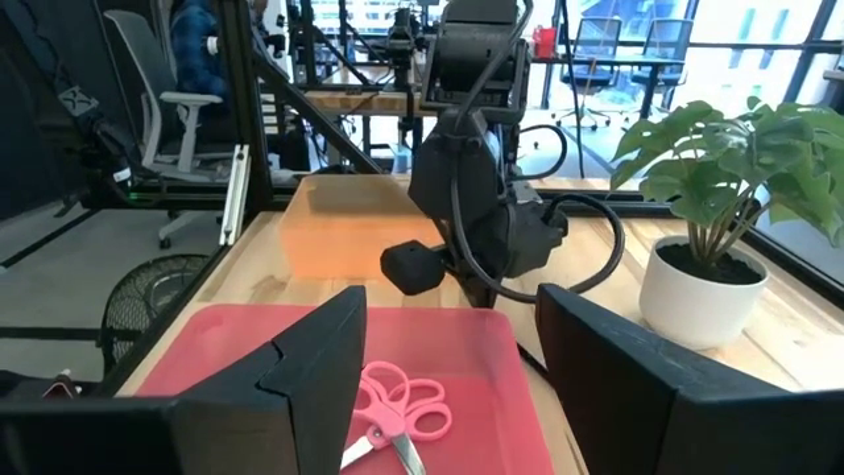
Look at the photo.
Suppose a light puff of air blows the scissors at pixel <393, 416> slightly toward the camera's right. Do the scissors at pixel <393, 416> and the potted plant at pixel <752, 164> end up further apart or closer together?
closer together
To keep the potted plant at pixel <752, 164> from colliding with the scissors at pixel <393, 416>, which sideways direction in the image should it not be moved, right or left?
left
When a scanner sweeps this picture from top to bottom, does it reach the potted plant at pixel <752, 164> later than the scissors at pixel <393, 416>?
no
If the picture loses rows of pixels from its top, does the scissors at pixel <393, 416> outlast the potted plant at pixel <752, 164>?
yes
